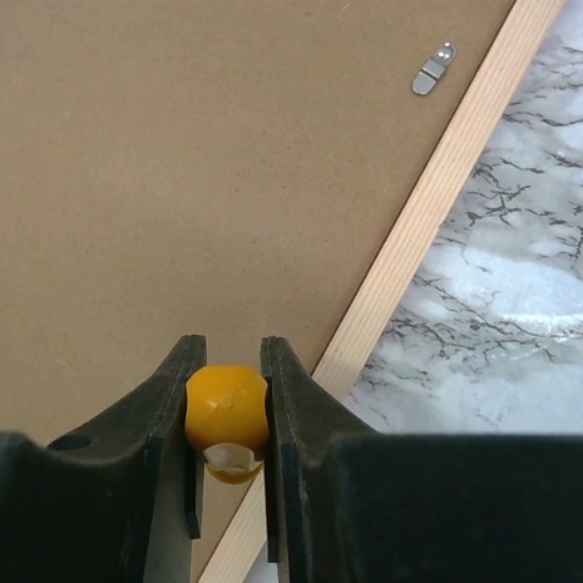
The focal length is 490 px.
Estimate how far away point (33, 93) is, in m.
0.23
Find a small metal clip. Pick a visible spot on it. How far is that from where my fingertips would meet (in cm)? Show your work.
Where the fingertips would meet: pixel (237, 350), depth ≈ 14.9 cm
Small metal clip: pixel (434, 69), depth ≈ 19.4 cm
Forward = object depth − fingertip depth = 19.4 − 14.9 = 4.5 cm
Right of the fingertips ≈ 7.6 cm
Down from the fingertips ≈ -10.5 cm
Straight-line distance = √(forward² + right² + down²) = √(4.5² + 7.6² + (-10.5)²) = 13.7 cm
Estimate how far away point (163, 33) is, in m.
0.22
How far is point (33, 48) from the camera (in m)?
0.24
